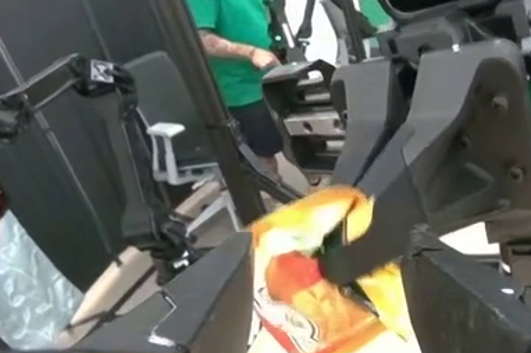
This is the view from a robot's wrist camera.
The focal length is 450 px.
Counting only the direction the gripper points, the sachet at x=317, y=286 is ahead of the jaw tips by 8 mm.
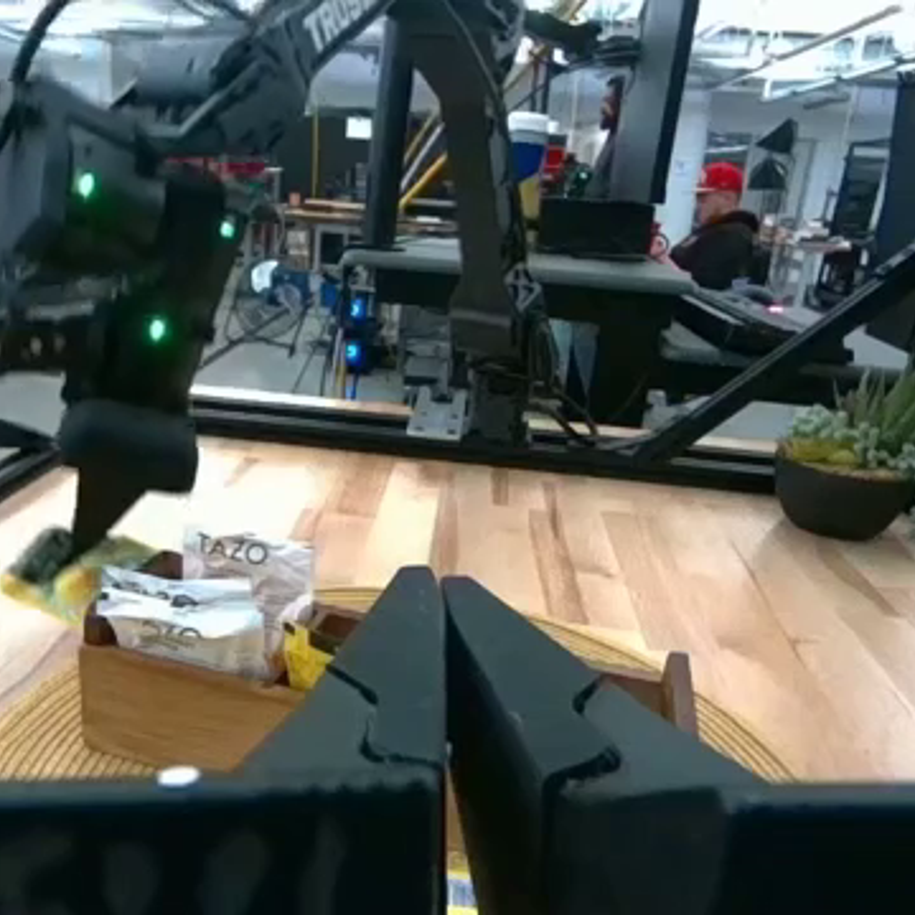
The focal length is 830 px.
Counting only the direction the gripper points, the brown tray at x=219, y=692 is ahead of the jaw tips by 226 mm.
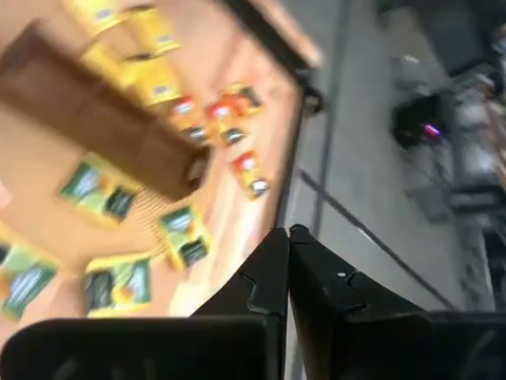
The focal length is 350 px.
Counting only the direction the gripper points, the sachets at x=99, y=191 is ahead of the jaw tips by 281 mm.
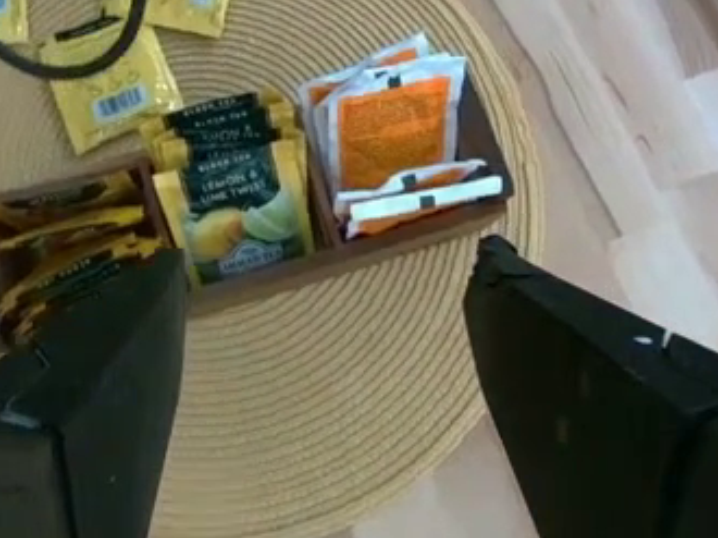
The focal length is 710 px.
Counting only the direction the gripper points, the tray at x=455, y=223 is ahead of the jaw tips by 192 mm.
